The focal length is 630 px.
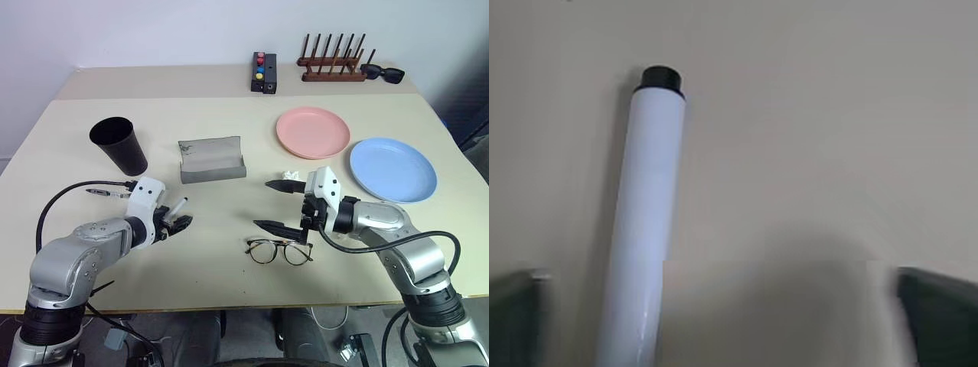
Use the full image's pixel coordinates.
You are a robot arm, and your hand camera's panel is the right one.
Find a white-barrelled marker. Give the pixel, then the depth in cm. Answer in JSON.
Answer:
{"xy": [639, 283], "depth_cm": 10.2}

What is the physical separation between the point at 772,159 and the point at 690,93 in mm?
21

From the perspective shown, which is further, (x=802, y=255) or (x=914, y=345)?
(x=802, y=255)

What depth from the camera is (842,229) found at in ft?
0.400

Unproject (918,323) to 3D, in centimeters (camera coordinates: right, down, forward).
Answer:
(2.8, 2.1, 9.7)

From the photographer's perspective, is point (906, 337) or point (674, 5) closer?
point (906, 337)

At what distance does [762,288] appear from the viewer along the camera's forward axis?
114mm

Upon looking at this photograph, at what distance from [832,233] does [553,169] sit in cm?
5.4

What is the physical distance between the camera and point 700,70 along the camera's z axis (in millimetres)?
129

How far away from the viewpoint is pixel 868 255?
4.76 inches

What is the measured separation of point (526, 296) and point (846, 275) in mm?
58

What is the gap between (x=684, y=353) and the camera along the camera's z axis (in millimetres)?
106

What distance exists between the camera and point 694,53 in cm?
13.1

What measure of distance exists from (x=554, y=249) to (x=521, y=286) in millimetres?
13

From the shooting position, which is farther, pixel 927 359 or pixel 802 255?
pixel 802 255

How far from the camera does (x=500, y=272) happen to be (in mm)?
105

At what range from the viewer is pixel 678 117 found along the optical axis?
0.378ft

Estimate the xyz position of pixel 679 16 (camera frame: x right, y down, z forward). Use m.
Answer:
(-0.011, -0.035, 0.134)
